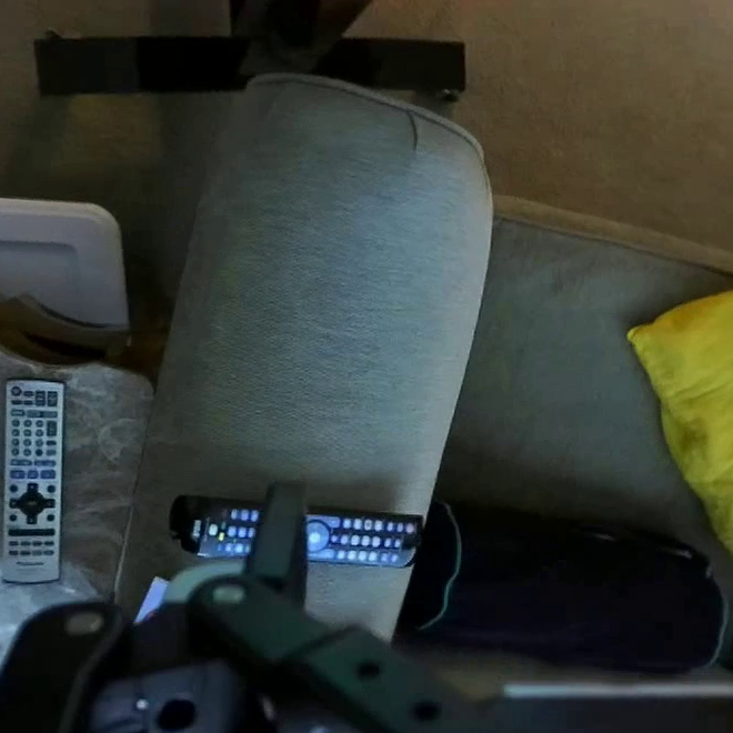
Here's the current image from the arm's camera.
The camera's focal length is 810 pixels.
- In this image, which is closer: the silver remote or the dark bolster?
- The silver remote
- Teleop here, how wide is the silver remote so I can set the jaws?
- About 0.052 m
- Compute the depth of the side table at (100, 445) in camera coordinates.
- About 0.790 m
